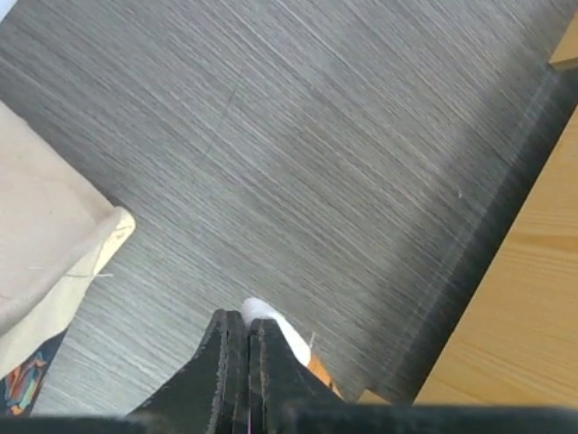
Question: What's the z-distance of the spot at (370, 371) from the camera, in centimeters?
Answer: 36.4

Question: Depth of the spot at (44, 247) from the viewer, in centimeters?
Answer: 21.1

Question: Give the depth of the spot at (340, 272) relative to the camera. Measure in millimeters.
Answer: 350

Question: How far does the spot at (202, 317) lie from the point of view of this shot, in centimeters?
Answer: 31.5

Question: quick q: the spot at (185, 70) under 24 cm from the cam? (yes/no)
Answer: No

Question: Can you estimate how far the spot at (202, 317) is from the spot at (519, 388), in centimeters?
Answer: 17.3

